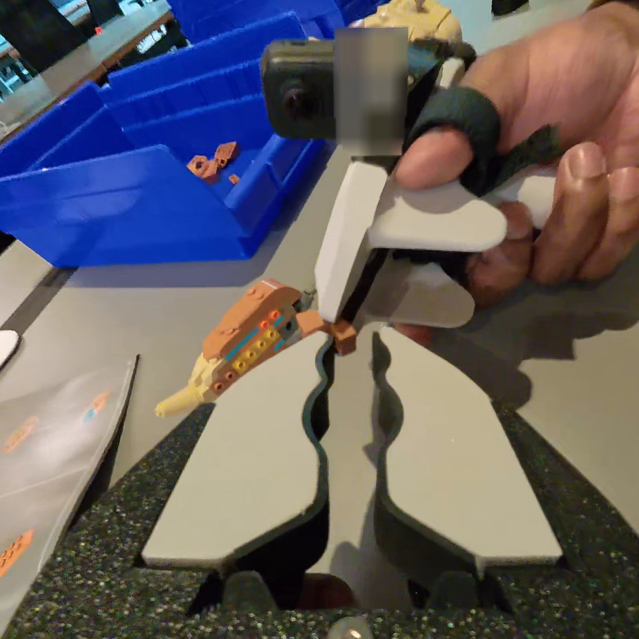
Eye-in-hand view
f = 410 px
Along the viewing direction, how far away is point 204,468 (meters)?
About 0.078 metres.

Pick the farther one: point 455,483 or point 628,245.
Point 628,245 sits farther back.

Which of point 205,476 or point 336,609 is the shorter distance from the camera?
That would be point 205,476.

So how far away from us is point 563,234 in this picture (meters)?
About 0.166 metres from the camera.

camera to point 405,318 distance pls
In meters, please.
0.175 metres, roughly.

